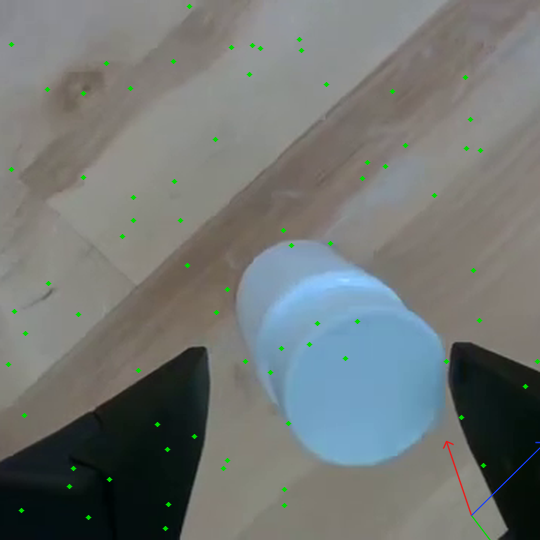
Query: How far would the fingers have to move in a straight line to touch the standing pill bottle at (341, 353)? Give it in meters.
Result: 0.013 meters
